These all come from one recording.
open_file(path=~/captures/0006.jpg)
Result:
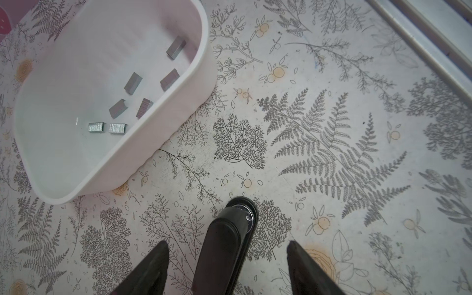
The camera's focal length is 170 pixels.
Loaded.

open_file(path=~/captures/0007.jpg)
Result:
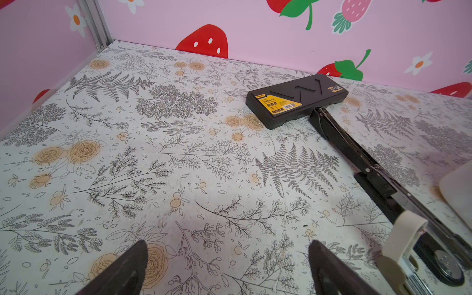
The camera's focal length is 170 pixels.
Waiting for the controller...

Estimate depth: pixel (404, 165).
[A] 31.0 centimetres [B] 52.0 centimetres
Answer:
[A]
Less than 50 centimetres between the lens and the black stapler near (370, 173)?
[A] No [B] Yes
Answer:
[B]
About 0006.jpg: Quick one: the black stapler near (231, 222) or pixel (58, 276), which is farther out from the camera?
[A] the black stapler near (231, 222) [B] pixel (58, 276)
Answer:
[B]
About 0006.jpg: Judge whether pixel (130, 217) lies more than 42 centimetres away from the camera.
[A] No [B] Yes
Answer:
[A]
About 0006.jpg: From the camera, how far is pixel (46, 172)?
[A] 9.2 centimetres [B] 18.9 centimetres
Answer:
[B]
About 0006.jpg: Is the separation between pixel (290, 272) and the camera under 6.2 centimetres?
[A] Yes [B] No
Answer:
[B]
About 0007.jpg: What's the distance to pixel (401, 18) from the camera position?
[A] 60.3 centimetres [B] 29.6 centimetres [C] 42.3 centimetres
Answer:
[C]
